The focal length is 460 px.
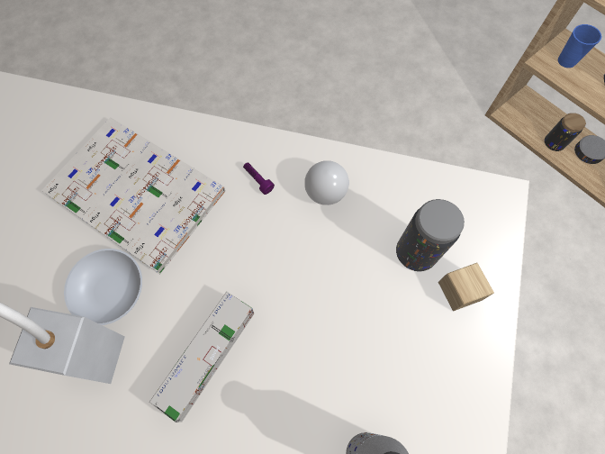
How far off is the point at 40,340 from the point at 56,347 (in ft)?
0.06

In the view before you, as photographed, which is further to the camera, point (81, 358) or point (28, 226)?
point (28, 226)

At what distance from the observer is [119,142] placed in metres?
0.74

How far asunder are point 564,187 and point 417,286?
3.330ft

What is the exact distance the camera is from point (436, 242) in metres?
0.58

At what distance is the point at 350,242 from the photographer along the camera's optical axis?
2.302ft

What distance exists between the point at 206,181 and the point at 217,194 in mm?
29

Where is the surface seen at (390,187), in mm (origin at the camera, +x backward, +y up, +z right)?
(-738, 61, 136)

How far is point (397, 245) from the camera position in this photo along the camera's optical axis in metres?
0.69

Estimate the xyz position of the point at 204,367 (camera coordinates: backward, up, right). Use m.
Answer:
(-0.591, -0.181, -0.127)

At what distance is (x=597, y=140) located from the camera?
146.3cm

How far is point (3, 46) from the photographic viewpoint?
1649 mm

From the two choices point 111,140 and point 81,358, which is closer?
point 81,358

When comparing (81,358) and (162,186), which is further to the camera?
(162,186)

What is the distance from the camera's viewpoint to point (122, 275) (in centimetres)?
67.1

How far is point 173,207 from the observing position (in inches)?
27.60

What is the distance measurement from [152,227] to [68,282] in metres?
0.14

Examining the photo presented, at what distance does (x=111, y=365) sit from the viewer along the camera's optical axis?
0.61m

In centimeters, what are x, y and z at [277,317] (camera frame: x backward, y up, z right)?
(-65.6, -12.8, -3.6)

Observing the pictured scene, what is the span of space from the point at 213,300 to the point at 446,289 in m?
0.33

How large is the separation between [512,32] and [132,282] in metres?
1.61
